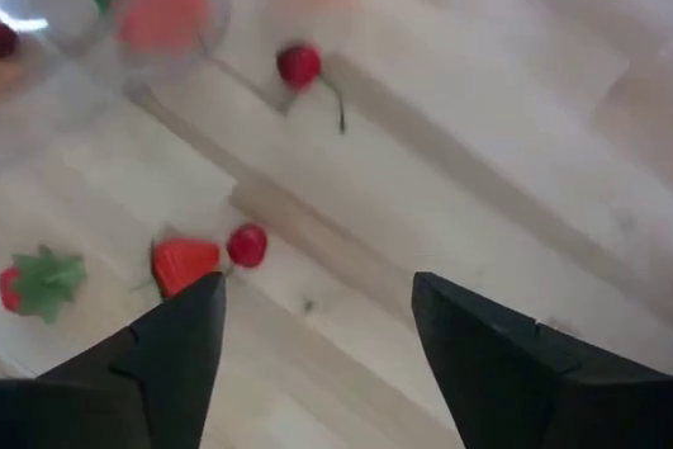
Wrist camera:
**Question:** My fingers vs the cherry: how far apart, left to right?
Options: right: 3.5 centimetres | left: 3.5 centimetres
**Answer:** left: 3.5 centimetres

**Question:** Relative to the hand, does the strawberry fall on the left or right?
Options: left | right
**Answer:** left

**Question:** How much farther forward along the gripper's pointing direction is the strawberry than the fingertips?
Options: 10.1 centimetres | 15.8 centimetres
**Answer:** 10.1 centimetres

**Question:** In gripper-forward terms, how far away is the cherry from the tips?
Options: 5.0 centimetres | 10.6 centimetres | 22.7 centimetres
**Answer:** 10.6 centimetres

